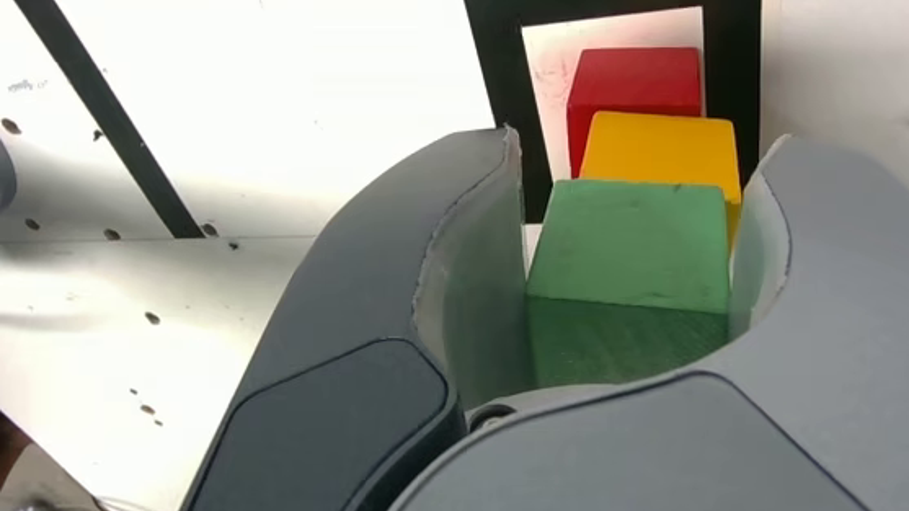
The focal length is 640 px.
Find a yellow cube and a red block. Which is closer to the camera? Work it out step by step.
Yellow cube: at (632, 147), depth ≈ 17.3 cm
Red block: at (617, 79), depth ≈ 20.1 cm
Comparison: 17.3 < 20.1
Closer: yellow cube
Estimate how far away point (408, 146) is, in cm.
26.4
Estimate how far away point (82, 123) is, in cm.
29.5
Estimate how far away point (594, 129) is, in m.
0.181
